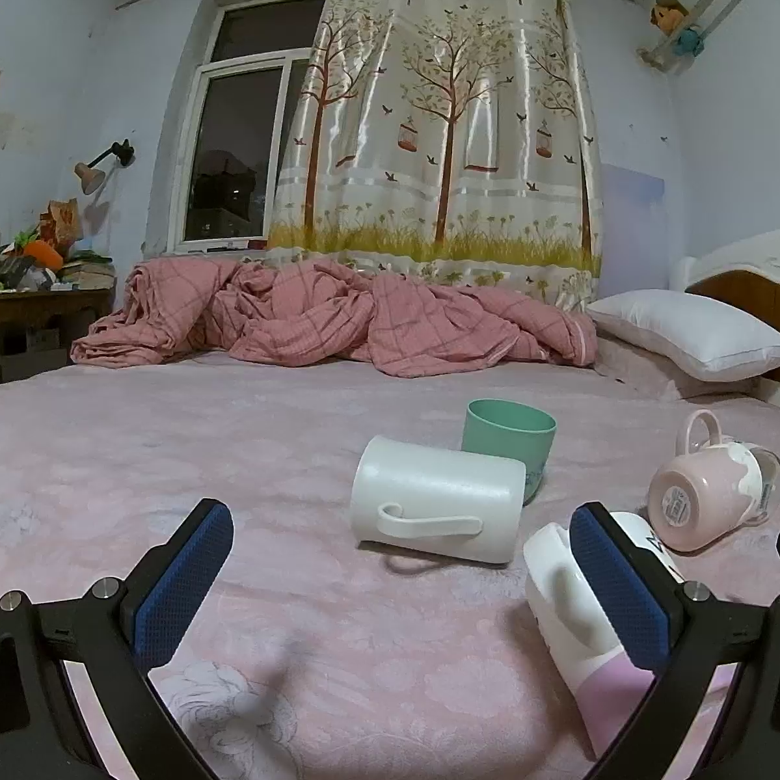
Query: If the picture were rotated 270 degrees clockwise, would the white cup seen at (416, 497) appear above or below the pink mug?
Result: below
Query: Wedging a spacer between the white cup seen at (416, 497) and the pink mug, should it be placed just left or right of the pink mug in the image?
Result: left
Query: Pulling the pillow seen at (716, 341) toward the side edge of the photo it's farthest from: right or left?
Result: left
